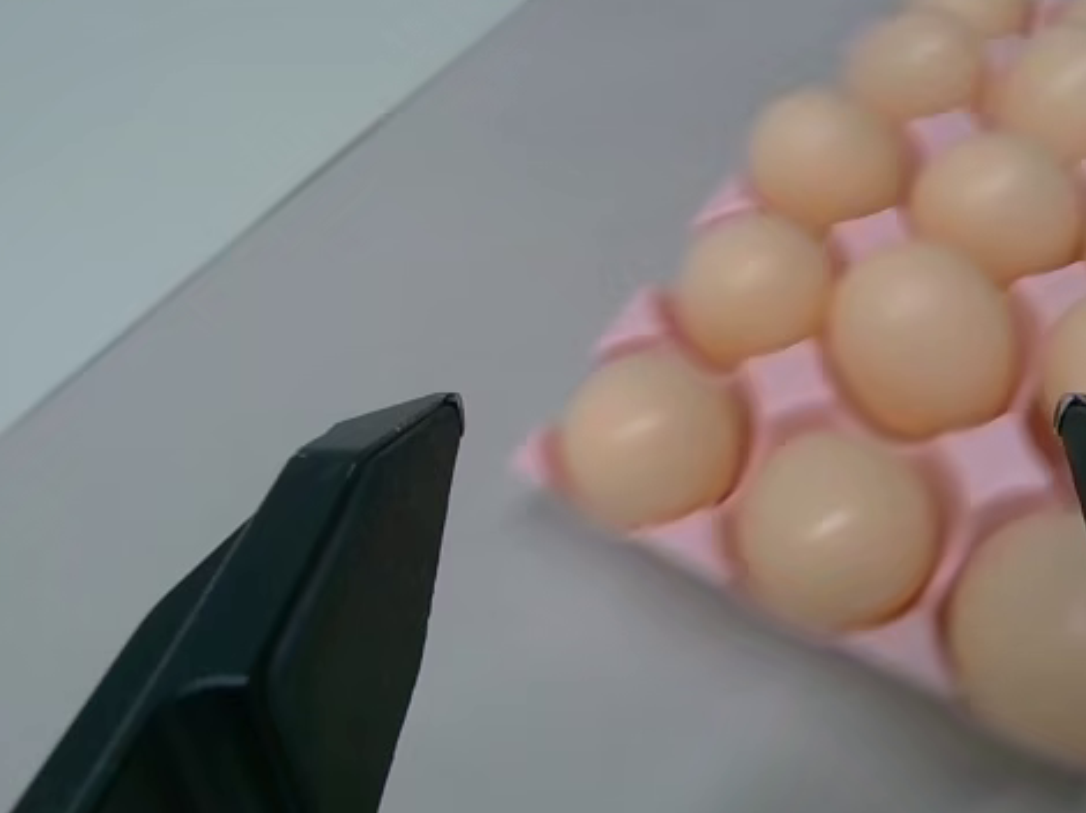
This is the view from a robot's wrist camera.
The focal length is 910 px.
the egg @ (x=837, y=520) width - 36 mm
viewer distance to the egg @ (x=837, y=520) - 158 mm
